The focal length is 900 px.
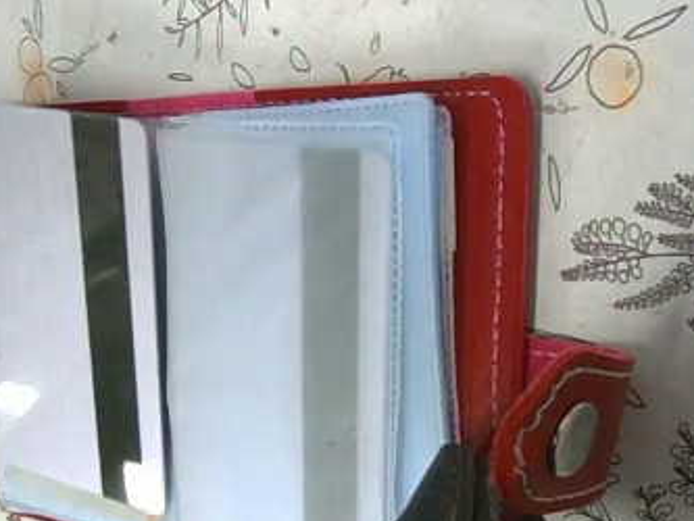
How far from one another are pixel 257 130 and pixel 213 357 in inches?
1.78

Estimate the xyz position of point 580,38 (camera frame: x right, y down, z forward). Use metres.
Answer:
(0.036, -0.034, 0.138)

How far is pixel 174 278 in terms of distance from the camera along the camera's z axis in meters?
0.185

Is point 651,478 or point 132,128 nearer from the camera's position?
point 651,478

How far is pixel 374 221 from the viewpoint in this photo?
152 mm

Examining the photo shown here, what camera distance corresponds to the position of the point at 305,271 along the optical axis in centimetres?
16.3

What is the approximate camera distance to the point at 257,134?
0.166 metres

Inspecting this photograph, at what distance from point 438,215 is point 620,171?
0.096 feet

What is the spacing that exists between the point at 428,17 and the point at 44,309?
11.0cm

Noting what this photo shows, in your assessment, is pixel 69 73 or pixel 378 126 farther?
pixel 69 73

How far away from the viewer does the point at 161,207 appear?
184mm

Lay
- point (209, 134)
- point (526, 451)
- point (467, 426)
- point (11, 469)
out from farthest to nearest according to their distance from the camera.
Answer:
point (11, 469) → point (209, 134) → point (467, 426) → point (526, 451)

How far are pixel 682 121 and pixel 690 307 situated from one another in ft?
0.088

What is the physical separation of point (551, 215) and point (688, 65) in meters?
0.031

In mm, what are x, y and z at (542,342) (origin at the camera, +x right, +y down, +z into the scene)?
(32, 13, 142)

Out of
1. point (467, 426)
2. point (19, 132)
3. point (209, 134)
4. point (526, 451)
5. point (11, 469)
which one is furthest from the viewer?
point (11, 469)

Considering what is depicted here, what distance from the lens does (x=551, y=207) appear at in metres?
0.142

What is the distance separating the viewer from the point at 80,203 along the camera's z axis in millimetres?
197

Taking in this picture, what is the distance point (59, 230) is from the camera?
0.203m

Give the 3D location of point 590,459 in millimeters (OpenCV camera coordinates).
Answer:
(37, 30, 130)

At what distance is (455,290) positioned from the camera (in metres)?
0.148

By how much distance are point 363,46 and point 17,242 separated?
95 millimetres

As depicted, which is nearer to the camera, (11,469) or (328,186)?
(328,186)
